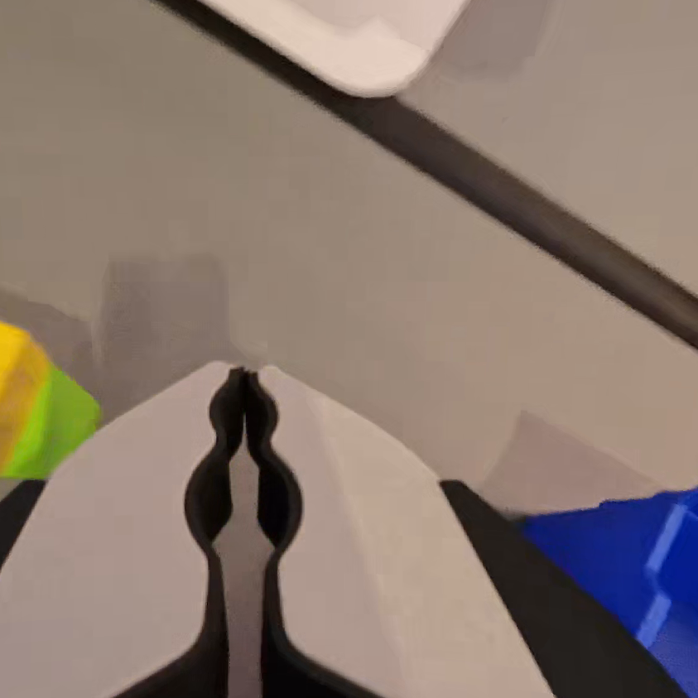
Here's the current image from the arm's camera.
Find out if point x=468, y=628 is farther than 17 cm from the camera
no
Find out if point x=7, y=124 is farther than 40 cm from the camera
no
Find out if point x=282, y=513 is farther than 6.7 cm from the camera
yes
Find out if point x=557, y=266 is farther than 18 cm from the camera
yes
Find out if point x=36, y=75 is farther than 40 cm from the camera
no
